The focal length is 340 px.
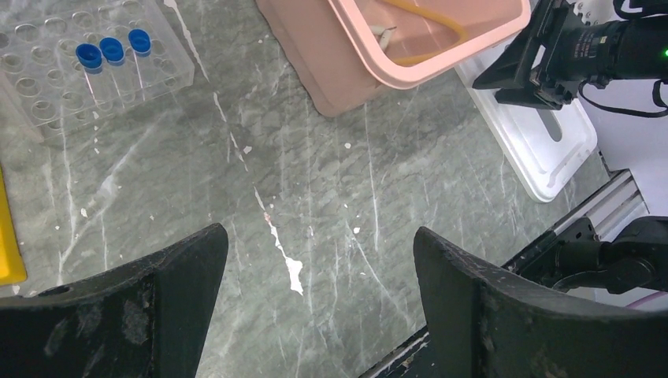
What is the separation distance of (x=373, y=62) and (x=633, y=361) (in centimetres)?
22.4

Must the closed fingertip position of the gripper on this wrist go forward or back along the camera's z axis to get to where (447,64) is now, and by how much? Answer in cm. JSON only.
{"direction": "forward", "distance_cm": 11.4}

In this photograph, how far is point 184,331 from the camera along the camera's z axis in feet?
0.353

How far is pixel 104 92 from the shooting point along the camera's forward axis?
27.5cm

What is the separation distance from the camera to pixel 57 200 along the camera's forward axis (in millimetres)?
264

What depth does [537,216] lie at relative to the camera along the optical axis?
500mm

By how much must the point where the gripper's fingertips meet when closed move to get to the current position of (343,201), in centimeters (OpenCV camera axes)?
(1.7, -0.7, 22.0)

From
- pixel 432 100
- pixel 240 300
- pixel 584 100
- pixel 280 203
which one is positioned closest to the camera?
pixel 240 300

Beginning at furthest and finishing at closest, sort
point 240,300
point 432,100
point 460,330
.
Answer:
point 432,100 > point 240,300 > point 460,330

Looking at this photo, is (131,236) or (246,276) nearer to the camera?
(131,236)

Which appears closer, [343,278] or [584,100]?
[343,278]

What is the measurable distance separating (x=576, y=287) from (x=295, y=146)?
422 mm

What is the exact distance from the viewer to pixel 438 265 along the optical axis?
112 mm

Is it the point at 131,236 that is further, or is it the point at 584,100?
the point at 584,100

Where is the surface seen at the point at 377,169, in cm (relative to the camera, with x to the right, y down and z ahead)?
(5.2, -2.5, 39.5)

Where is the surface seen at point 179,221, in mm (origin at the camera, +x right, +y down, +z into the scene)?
(-135, 27, 298)

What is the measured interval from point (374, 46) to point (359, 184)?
0.565ft

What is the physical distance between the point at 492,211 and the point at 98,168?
0.453m

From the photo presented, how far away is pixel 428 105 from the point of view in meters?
0.447

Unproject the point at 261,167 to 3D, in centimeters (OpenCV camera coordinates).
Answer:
(-7.1, -2.4, 33.7)

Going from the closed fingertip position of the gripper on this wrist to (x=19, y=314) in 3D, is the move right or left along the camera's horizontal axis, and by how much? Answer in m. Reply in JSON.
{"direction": "left", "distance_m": 0.042}

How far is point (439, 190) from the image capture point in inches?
16.90

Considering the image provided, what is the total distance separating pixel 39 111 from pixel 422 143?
0.383 metres

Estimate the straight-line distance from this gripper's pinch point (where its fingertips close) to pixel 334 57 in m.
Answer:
0.185

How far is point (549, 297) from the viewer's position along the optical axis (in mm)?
74

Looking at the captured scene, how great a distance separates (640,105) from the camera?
22.80 inches

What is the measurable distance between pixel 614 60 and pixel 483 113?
0.557 feet
